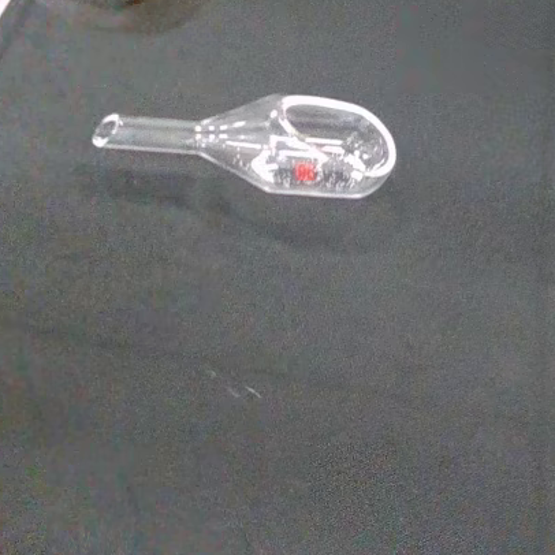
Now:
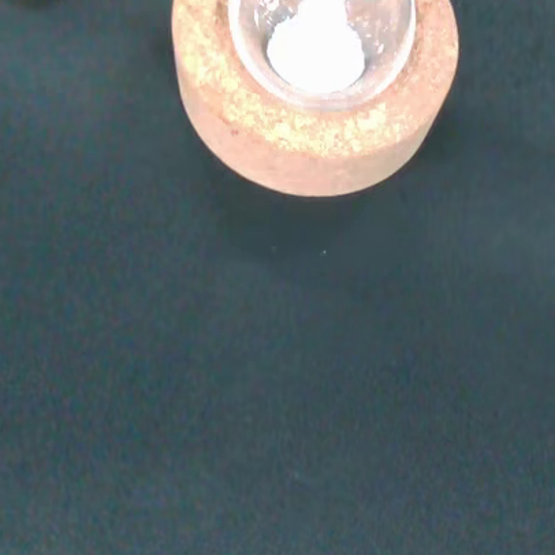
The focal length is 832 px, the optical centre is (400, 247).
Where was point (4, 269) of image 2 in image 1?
out of view
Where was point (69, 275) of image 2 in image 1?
out of view
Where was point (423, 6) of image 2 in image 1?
out of view
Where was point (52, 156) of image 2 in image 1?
out of view
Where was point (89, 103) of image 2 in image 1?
out of view
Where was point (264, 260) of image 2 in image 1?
out of view
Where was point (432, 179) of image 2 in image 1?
out of view
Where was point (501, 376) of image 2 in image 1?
out of view
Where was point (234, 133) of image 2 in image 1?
out of view
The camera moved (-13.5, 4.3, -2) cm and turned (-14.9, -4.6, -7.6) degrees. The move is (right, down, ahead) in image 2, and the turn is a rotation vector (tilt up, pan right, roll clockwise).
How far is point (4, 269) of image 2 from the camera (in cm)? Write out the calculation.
Same point in image 1: out of view, so can't triangulate
Depth by eye ≈ 22.3 cm
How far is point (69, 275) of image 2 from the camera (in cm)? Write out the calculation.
Same point in image 1: out of view, so can't triangulate
Depth by eye ≈ 22.6 cm
